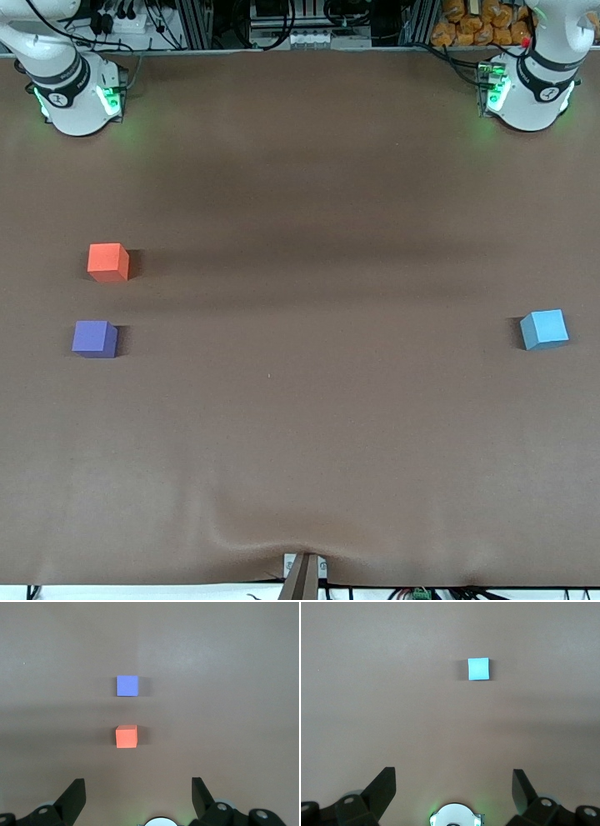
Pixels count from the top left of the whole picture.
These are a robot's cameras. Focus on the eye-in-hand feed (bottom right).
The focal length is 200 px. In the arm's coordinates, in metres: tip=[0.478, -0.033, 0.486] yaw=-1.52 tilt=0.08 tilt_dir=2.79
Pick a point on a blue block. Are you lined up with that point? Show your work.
Blue block: pixel (479, 669)
Spot straight below the gripper: (468, 699)
Gap right in the image ~ 0.034 m
Gap up in the image ~ 0.097 m
Image right, in the arm's axes = (cos(yaw), sin(yaw)) = (cos(-1.52), sin(-1.52)) = (0.051, -0.999)
Image up, in the arm's axes = (-sin(yaw), cos(yaw)) = (0.999, 0.051)
Move = gap right * image right + gap up * image up = 0.034 * (0.051, -0.999) + 0.097 * (0.999, 0.051) = (0.099, -0.029) m
Goal = tip + move = (0.478, -0.033) + (0.099, -0.029) = (0.577, -0.062) m
Length of the move = sqrt(0.099**2 + (-0.029)**2) = 0.103 m
Lined up (within 0.02 m)? 0.103 >= 0.02, so no
